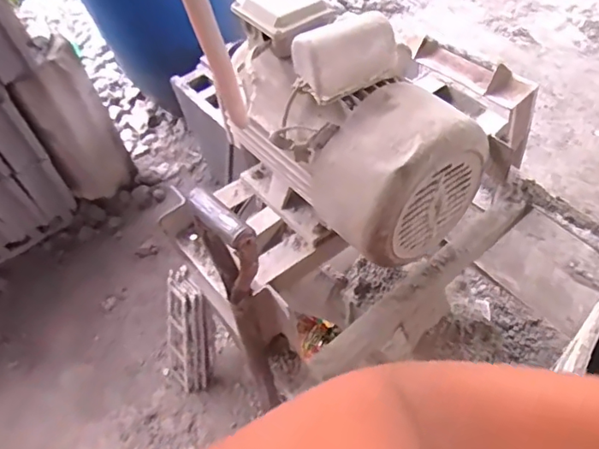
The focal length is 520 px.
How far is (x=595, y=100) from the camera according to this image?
193.4 cm

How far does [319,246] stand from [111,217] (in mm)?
1265

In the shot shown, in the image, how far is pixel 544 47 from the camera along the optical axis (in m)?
2.177

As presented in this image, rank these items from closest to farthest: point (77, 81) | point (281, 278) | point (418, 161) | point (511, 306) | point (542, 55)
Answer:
1. point (418, 161)
2. point (281, 278)
3. point (511, 306)
4. point (77, 81)
5. point (542, 55)

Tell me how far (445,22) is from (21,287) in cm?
206.4

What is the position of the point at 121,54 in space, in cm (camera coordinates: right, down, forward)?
(-68.8, -67.0, 215.7)

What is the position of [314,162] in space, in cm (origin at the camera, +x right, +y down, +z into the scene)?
(2.3, -8.7, 74.0)

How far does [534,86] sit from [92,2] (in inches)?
59.70

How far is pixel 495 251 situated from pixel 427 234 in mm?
941

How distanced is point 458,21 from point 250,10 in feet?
6.252

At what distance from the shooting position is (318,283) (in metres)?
1.157

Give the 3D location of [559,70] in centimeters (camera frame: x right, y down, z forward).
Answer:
(110.7, -65.9, 208.5)

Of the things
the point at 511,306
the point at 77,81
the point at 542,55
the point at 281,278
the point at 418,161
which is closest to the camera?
the point at 418,161

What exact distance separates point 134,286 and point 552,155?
1520mm

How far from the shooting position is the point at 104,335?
5.630 ft

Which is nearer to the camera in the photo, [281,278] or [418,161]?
[418,161]

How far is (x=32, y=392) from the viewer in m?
1.680

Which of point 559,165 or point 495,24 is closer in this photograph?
point 559,165

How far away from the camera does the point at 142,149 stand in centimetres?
217.8

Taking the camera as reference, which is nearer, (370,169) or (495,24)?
(370,169)

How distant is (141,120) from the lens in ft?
7.502

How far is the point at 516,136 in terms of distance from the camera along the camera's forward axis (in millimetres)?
1462

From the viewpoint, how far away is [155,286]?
1.738 meters
